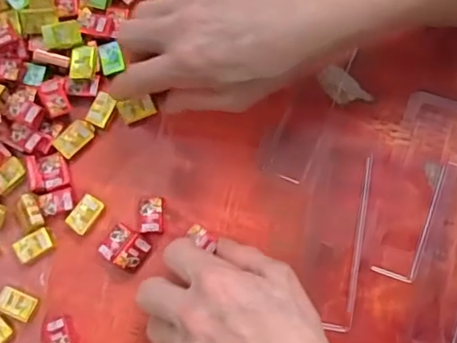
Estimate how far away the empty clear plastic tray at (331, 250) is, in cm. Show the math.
Endpoints: (347, 155), (325, 330)
Physical size ≈ 12.1 cm
Size in the image = √((347 − 325)² + (330 − 155)²) = 176 px
Focal length ≈ 530 px
Distance from the camera = focal length × physical size / size in the image = 530 × 12.1 / 176 = 36.4 cm
